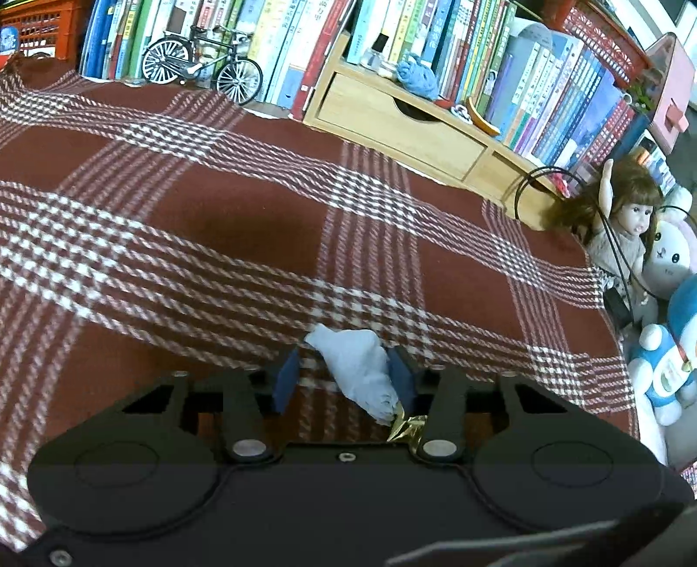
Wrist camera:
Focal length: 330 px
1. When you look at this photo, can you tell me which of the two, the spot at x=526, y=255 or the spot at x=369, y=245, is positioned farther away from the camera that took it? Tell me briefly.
Looks like the spot at x=526, y=255.
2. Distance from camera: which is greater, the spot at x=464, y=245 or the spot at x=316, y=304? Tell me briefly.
That would be the spot at x=464, y=245.
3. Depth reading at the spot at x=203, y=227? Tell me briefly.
Somewhere near 196 millimeters.
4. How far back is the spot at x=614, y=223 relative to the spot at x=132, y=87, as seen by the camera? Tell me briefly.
105 millimeters more distance.
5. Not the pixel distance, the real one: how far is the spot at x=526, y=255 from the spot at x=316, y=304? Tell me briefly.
That's roughly 321 millimeters.
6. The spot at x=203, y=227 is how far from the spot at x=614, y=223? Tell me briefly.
Approximately 550 millimeters.
